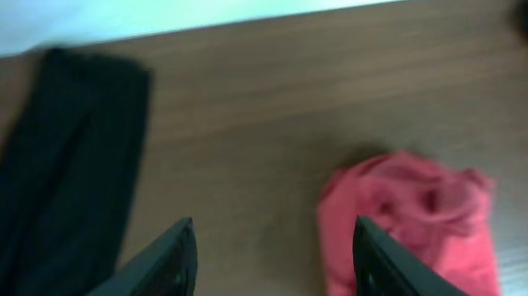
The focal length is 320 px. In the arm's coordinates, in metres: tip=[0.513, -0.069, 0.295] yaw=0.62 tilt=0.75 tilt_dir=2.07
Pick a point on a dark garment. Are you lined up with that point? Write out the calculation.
Dark garment: at (44, 238)
Going straight down, the gripper lands at: (247, 219)
Offset right in the picture ≈ -0.215 m
Offset up in the picture ≈ -0.022 m
Picture right, in the arm's axes = (cos(yaw), sin(yaw)) = (cos(0.62), sin(0.62)) = (0.814, 0.581)
Picture up, in the arm's axes = (-sin(yaw), cos(yaw)) = (-0.581, 0.814)
Move = offset right × picture right + offset up × picture up = -0.215 × (0.814, 0.581) + (-0.022) × (-0.581, 0.814) = (-0.162, -0.143) m
New position = tip + move = (0.513, -0.069) + (-0.162, -0.143) = (0.351, -0.212) m
Length of the move = √((-0.162)² + (-0.143)²) = 0.216 m
Lined up (within 0.02 m)? 0.216 ≥ 0.02, so no
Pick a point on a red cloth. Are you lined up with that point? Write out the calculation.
Red cloth: at (424, 200)
Going straight down, the gripper lands at: (247, 219)
Offset right in the picture ≈ 0.179 m
Offset up in the picture ≈ 0.022 m
Picture right, in the arm's axes = (cos(yaw), sin(yaw)) = (cos(0.62), sin(0.62)) = (0.814, 0.581)
Picture up, in the arm's axes = (-sin(yaw), cos(yaw)) = (-0.581, 0.814)
Move = offset right × picture right + offset up × picture up = 0.179 × (0.814, 0.581) + 0.022 × (-0.581, 0.814) = (0.133, 0.122) m
New position = tip + move = (0.513, -0.069) + (0.133, 0.122) = (0.646, 0.053) m
Length of the move = √(0.133² + 0.122²) = 0.180 m
Lined up (within 0.02 m)? 0.180 ≥ 0.02, so no
